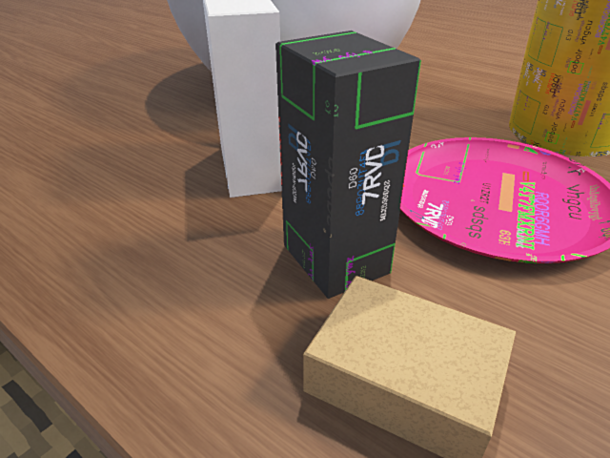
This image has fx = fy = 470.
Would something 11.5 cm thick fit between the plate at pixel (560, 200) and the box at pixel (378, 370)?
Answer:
no
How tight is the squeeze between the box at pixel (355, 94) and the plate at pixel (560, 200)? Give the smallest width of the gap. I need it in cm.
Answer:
3.0
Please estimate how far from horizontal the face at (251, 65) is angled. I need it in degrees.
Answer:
90
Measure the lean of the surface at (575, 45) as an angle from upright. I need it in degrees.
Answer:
1
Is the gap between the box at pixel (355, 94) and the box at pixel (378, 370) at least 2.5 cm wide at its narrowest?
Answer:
no
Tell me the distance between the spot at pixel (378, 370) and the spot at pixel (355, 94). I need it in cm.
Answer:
10.1
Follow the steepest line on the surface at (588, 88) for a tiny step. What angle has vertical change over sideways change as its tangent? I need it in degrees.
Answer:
88
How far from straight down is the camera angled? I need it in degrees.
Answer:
53
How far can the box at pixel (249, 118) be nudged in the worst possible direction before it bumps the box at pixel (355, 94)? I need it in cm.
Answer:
5.1
